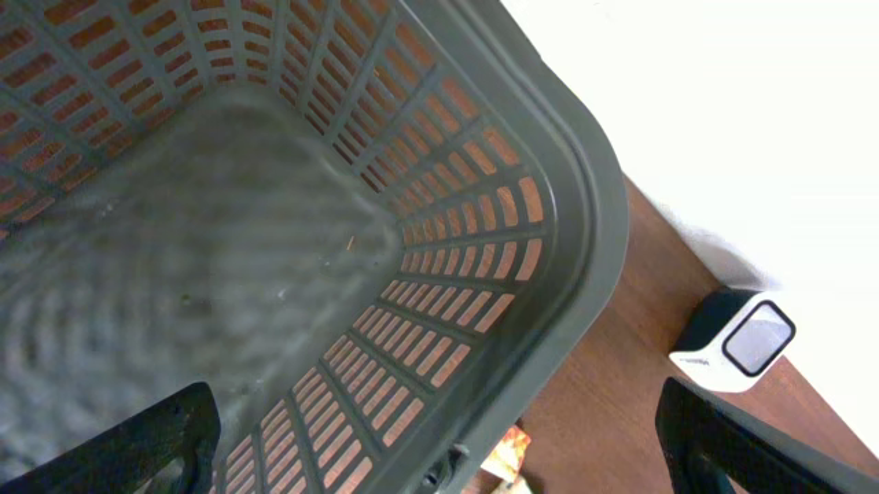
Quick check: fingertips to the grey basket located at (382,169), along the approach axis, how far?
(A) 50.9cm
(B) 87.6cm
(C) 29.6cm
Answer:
(C)
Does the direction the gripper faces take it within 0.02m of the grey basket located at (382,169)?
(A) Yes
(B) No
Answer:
(B)
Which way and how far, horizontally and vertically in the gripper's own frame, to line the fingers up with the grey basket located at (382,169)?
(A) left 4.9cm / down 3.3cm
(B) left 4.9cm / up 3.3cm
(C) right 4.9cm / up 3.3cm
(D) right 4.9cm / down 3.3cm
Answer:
(A)
